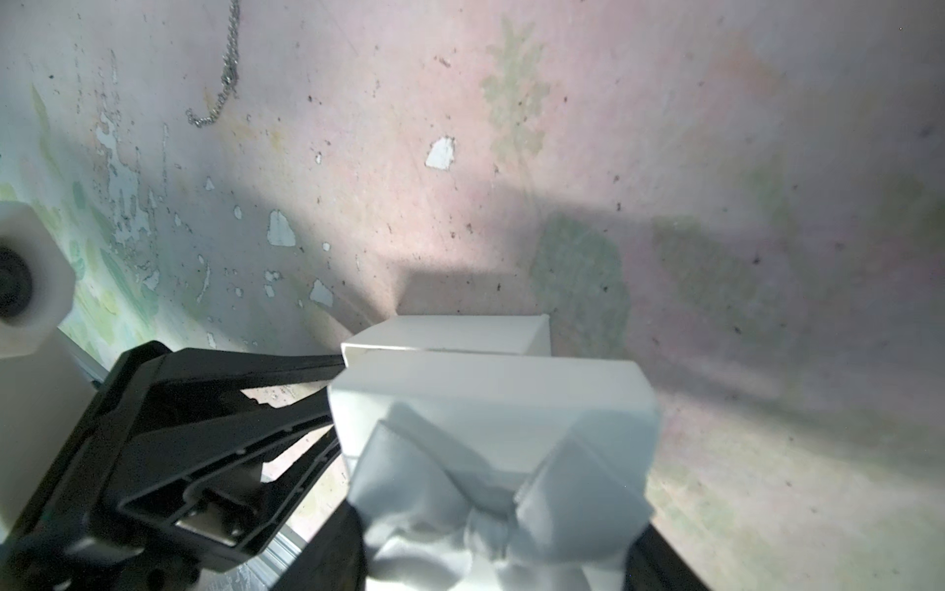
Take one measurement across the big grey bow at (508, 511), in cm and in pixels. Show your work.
Real size ≈ 6.1 cm
Edges: (350, 503), (648, 519)
Apparent size = √((648 − 350)² + (519 − 503)²) = 298 px
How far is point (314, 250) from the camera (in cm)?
16.1
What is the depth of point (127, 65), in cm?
17.8
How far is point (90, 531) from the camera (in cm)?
9.4
